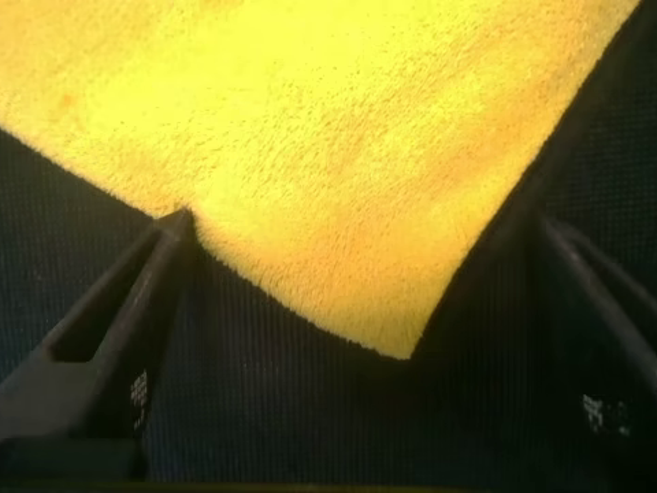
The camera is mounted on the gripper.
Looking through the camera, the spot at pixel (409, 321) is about 12.4 centimetres away.
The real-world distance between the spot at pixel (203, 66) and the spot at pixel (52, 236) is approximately 6.5 centimetres.
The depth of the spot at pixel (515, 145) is 11.8 centimetres.
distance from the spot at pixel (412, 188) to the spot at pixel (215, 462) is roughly 9.9 centimetres
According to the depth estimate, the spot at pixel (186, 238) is 11.5 centimetres from the camera.
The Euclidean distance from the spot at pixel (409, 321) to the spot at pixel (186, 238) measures 6.4 centimetres.
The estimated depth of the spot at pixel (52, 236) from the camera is 12.6 centimetres.
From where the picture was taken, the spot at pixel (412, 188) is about 11.9 centimetres away.
